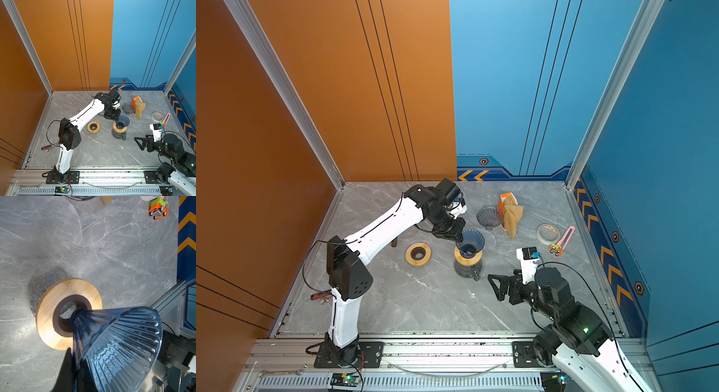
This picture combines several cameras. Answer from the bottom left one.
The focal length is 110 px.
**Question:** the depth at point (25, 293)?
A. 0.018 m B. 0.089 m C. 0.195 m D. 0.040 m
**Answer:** C

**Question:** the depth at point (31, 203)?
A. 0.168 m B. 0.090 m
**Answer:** A

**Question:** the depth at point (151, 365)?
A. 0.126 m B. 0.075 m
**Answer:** A

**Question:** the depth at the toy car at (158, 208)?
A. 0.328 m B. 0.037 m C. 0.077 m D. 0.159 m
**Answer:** A

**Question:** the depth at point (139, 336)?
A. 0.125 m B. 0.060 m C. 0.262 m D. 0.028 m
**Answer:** A

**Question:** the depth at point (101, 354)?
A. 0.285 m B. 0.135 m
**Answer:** B

